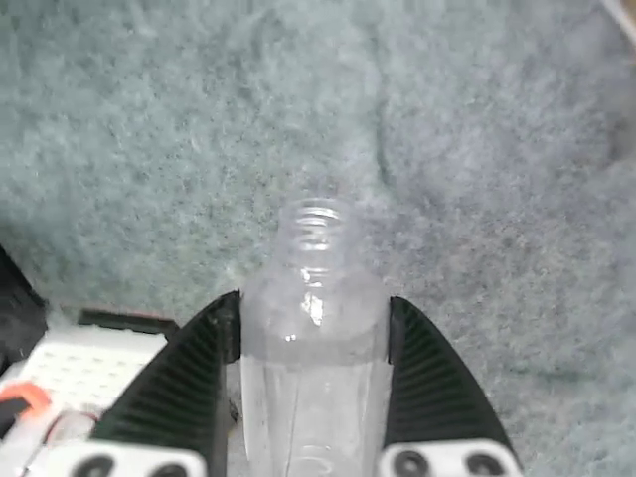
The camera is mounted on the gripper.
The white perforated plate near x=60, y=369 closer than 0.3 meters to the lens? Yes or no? yes
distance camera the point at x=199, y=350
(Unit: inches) 4 inches
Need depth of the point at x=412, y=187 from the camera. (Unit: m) 0.18 meters
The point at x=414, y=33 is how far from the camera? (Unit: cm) 16 centimeters
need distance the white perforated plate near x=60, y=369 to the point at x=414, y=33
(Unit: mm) 214 millimeters
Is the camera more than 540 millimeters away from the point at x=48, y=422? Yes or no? no
